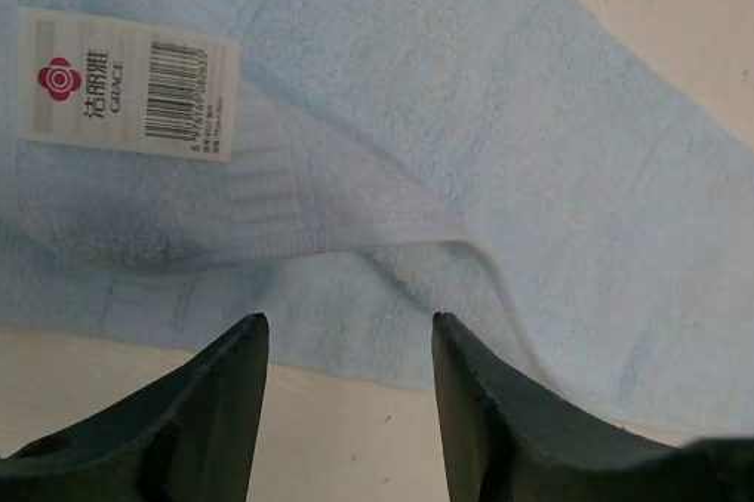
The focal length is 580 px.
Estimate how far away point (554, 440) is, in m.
0.07
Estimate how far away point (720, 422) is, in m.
0.39
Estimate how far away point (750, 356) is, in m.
0.39
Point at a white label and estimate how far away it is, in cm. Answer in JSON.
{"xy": [111, 83], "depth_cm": 14.7}
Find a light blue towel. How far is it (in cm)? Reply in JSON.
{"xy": [451, 135], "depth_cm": 21.5}
